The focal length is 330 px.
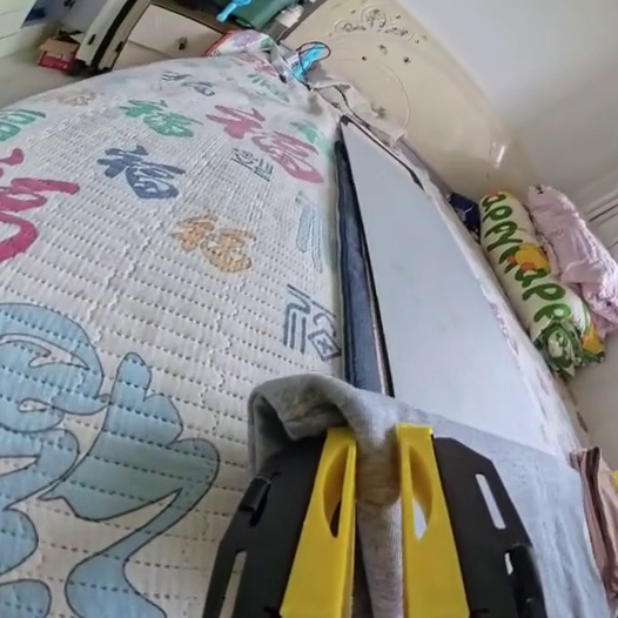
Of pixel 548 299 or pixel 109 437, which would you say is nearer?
pixel 109 437

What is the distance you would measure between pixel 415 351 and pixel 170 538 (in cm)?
43.3

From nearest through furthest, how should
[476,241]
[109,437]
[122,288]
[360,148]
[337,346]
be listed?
1. [109,437]
2. [122,288]
3. [337,346]
4. [360,148]
5. [476,241]

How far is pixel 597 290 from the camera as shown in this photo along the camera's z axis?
1661 mm

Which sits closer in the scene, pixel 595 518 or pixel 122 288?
pixel 122 288

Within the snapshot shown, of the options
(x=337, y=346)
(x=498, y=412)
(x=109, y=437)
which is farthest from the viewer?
(x=498, y=412)

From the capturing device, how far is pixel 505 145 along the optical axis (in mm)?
2685

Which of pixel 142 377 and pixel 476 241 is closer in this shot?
pixel 142 377

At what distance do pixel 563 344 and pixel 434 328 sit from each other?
191.3 cm

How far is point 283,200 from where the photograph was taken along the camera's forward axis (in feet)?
2.007

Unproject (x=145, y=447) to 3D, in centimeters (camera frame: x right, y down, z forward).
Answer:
(-12.7, 9.2, 22.0)

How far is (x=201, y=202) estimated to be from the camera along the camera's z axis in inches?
18.17

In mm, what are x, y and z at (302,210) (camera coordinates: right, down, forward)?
(-16, -185, 634)

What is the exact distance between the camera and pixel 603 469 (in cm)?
88.6

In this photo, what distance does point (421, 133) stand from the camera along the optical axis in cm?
271.9

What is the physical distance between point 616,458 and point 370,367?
2.486 m

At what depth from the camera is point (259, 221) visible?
0.509m

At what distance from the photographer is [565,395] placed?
1855 millimetres

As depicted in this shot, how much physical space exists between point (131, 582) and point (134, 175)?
45.3cm

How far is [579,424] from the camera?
1684 mm

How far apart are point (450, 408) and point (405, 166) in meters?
2.026

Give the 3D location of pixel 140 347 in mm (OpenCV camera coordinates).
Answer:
(-147, 24, 274)

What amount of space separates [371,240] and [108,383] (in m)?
0.581
